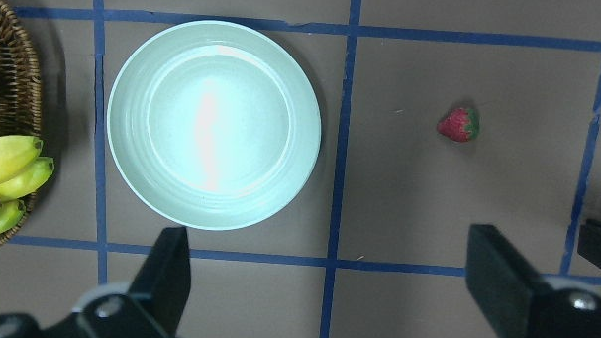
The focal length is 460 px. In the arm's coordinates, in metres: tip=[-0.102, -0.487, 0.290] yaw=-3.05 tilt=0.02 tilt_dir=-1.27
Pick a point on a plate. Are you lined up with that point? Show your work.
Plate: at (214, 122)
Where the gripper would land: (314, 111)
Gap right in the image ≈ -0.097 m
Gap up in the image ≈ -0.012 m
Image right, in the arm's axes = (cos(yaw), sin(yaw)) = (cos(-3.05), sin(-3.05)) = (-0.996, -0.091)
Image up, in the arm's axes = (-sin(yaw), cos(yaw)) = (0.091, -0.996)
Move = gap right × image right + gap up × image up = -0.097 × (-0.996, -0.091) + (-0.012) × (0.091, -0.996) = (0.096, 0.021) m
Target = tip + move = (-0.102, -0.487) + (0.096, 0.021) = (-0.006, -0.466) m
Length of the move = √(0.096² + 0.021²) = 0.098 m
Lined up (within 0.02 m)? 0.098 ≥ 0.02, so no
